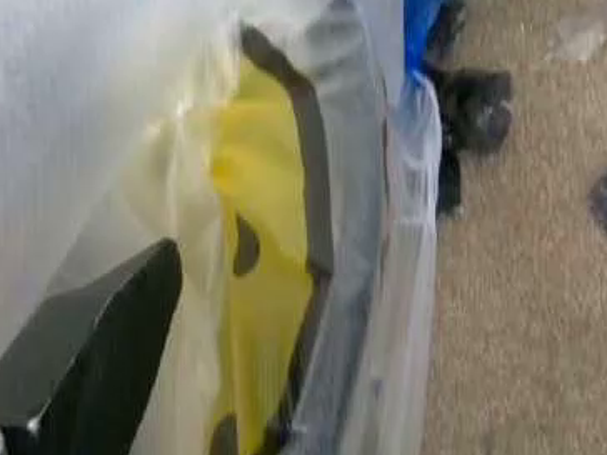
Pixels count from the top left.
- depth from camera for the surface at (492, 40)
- about 44.3 cm
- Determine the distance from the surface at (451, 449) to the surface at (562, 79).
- about 23.8 cm
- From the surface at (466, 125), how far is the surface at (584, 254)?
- about 11.1 cm
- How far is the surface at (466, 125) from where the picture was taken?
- about 40.7 cm
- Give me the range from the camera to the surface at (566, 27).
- about 43.4 cm
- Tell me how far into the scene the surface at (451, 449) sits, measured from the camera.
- about 34.2 cm
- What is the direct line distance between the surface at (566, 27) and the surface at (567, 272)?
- about 16.6 cm
